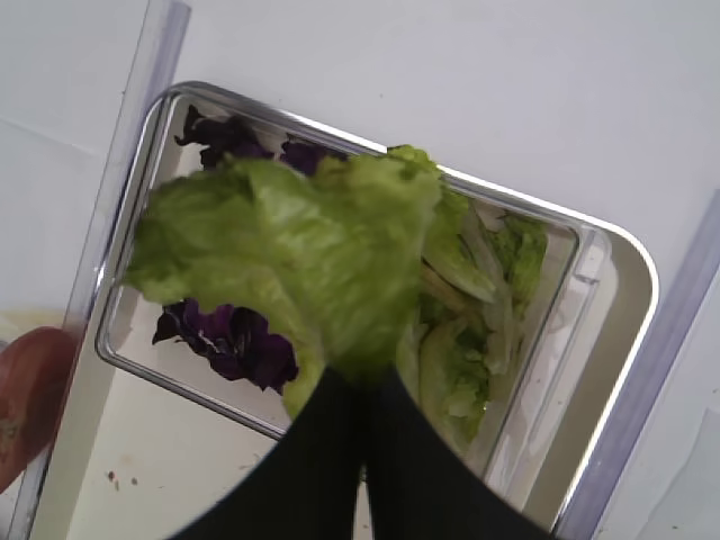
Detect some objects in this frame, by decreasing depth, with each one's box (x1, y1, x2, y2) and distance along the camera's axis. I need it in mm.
red tomato: [0, 327, 76, 493], 289 mm
purple lettuce leaf: [152, 299, 298, 394], 267 mm
purple lettuce leaf: [174, 106, 273, 170], 265 mm
purple lettuce leaf: [280, 140, 346, 176], 264 mm
clear plastic container: [97, 82, 610, 505], 214 mm

